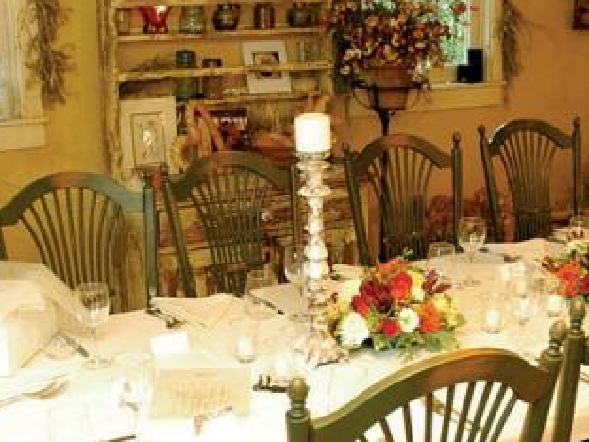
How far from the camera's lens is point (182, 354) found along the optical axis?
227cm

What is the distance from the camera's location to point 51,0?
11.8 ft

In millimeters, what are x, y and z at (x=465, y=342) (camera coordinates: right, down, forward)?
(402, 286, 2285)

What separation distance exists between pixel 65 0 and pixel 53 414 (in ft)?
6.86

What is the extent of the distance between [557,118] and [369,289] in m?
3.05

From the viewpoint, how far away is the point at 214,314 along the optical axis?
2.52 m

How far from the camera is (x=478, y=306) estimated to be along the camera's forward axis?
8.31 ft

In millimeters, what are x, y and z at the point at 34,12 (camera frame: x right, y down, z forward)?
(-935, -757, 3610)

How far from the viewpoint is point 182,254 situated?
2.88 meters

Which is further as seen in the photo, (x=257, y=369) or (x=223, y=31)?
(x=223, y=31)

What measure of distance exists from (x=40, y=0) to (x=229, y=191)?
1127 millimetres

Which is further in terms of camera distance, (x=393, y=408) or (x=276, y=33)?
(x=276, y=33)

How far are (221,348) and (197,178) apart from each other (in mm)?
768

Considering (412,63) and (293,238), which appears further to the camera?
(412,63)

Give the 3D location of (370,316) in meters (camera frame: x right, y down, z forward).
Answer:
(0.17, 0.21, 2.18)

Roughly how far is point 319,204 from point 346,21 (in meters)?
1.88

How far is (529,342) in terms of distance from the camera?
2293mm

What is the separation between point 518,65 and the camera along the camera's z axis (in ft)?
15.5

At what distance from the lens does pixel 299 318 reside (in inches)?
94.0

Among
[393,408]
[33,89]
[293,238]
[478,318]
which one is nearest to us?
[393,408]

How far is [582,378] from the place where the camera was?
2.08 m

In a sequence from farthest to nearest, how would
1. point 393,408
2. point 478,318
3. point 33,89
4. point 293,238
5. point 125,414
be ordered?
point 33,89, point 293,238, point 478,318, point 125,414, point 393,408

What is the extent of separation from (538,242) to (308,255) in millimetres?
1104
